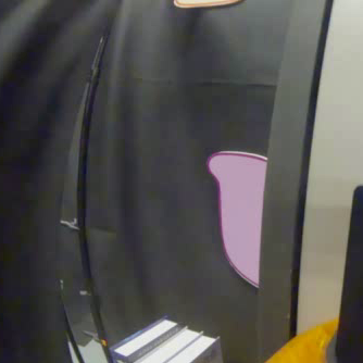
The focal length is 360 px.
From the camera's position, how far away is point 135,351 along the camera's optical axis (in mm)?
361

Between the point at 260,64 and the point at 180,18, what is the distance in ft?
0.70

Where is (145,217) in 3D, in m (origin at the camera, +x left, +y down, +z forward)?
(0.069, 0.072, 0.649)

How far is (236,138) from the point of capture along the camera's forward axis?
0.55 m

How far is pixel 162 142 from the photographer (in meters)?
0.62

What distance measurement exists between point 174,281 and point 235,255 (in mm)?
146

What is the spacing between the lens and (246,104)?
53.5cm

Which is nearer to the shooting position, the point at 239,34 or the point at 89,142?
the point at 239,34

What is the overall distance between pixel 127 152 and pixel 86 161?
0.10m

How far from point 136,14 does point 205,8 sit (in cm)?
16.3

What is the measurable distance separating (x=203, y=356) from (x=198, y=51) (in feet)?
1.71

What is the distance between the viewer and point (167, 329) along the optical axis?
0.41 m

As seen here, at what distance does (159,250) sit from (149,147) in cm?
20.3

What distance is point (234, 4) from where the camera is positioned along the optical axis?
0.55 m

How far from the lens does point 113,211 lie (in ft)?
2.21

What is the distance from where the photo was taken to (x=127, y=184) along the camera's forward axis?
65.8 cm

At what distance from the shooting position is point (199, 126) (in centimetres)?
58.6

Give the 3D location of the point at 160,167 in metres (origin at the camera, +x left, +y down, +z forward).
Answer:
(0.038, -0.026, 0.628)

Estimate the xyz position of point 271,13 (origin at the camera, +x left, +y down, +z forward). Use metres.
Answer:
(-0.114, -0.307, 0.508)
